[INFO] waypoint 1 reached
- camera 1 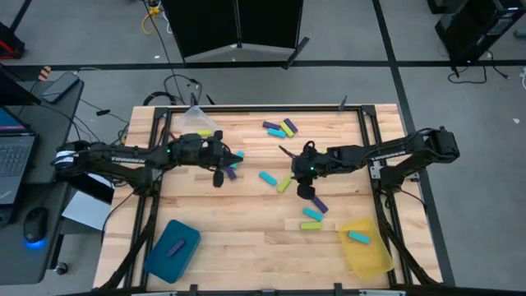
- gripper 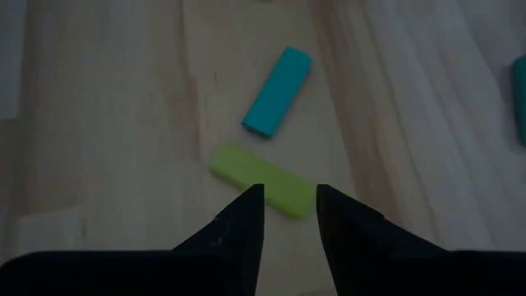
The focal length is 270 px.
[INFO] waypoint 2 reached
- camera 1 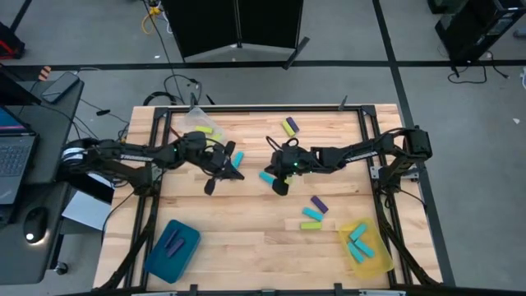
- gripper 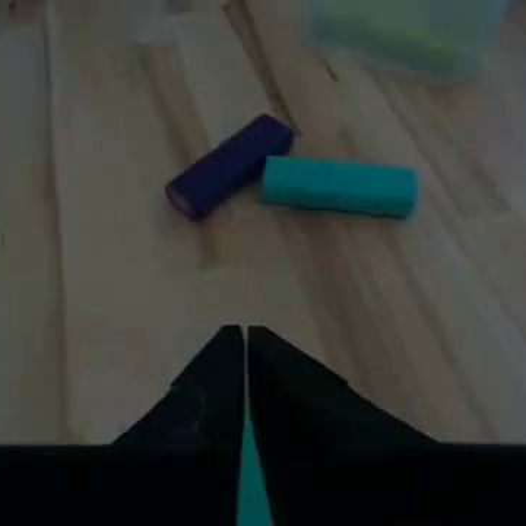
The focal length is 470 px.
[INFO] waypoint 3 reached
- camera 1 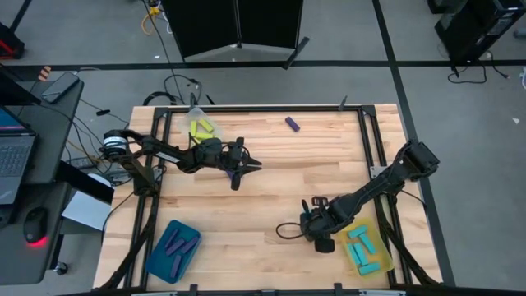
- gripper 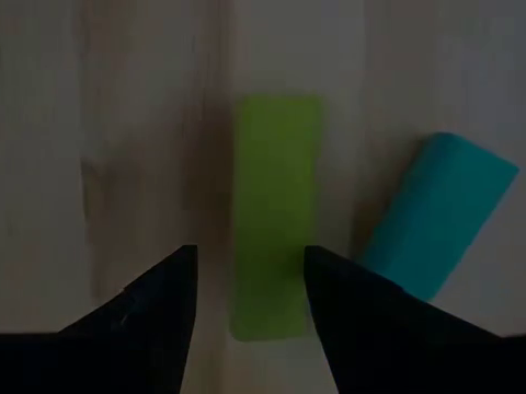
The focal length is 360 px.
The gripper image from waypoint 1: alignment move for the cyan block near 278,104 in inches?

Left by 0.0 inches, up by 0.7 inches.

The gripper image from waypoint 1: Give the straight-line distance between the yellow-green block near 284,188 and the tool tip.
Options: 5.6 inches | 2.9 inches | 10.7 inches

2.9 inches

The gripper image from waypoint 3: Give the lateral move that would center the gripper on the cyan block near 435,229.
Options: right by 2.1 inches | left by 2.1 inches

right by 2.1 inches

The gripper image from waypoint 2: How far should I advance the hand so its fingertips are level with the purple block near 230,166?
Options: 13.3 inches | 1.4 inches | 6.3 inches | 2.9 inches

6.3 inches

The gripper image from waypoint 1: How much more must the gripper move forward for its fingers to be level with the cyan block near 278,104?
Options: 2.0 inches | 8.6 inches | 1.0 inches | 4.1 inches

4.1 inches

